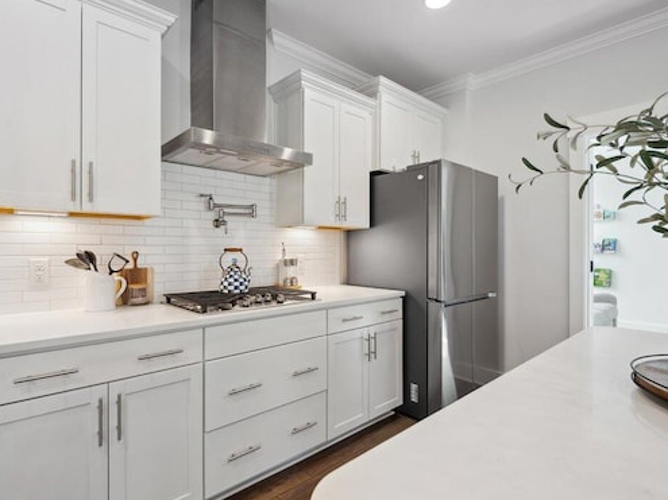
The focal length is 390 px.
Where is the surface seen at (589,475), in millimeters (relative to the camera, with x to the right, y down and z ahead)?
(364, 325, 578)

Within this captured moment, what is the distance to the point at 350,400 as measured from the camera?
241cm

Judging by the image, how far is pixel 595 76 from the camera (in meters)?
3.12

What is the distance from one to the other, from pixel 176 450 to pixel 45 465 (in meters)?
0.47

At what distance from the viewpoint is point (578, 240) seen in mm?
3125

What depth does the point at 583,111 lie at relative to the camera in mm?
3146

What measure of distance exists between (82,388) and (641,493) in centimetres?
157

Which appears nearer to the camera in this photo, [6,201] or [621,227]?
[6,201]

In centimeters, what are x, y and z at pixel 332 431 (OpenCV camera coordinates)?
(-1, 109, 229)

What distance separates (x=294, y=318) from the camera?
6.84 feet

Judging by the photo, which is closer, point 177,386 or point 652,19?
point 177,386

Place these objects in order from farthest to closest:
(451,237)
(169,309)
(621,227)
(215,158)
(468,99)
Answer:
1. (621,227)
2. (468,99)
3. (451,237)
4. (215,158)
5. (169,309)

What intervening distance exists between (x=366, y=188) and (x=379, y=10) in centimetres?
119

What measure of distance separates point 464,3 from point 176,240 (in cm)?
238

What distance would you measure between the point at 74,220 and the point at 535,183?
336 centimetres

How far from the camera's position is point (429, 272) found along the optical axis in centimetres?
271

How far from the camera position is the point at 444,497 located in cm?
50

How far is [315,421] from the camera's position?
7.20ft

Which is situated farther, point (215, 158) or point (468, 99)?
point (468, 99)

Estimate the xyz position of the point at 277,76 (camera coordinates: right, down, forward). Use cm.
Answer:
(-44, -131, 296)

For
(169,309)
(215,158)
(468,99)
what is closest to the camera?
(169,309)

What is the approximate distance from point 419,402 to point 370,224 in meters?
1.37

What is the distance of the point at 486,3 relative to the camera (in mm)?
2644
